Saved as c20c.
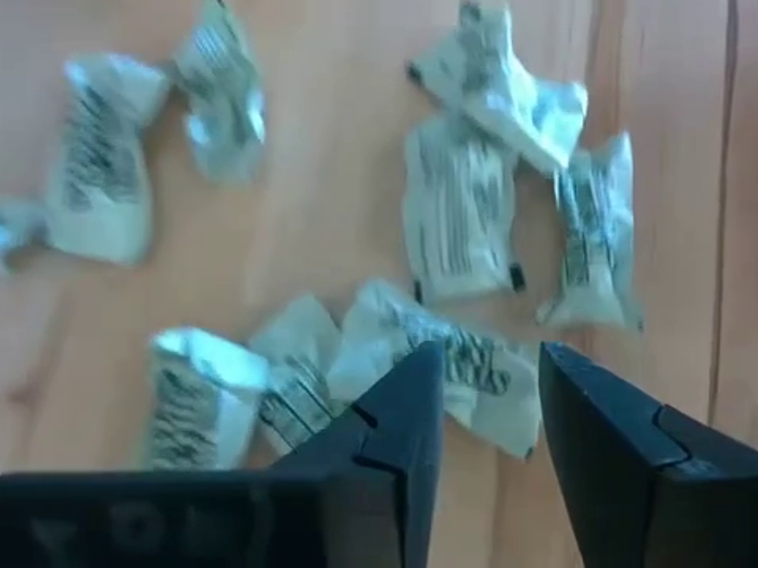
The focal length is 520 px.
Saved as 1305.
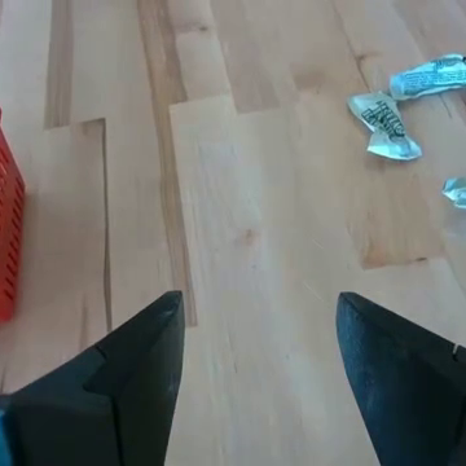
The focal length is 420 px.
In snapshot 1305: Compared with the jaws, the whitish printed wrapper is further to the right in the image.
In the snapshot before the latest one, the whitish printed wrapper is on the left.
